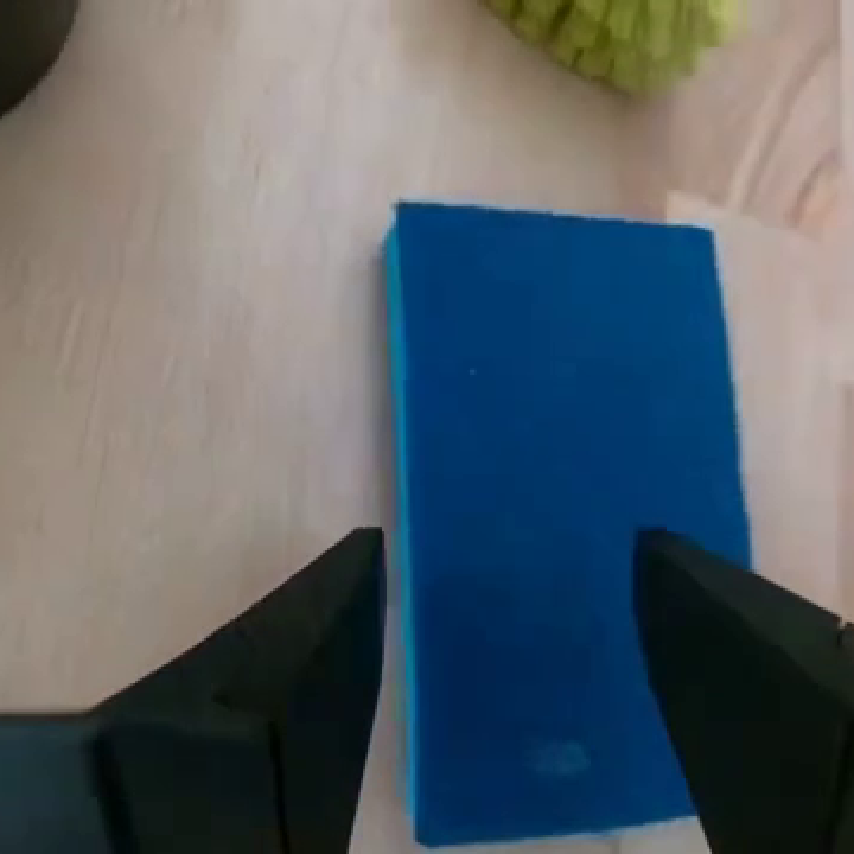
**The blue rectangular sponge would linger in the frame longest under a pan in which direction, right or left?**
right

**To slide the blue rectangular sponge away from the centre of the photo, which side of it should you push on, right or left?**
left

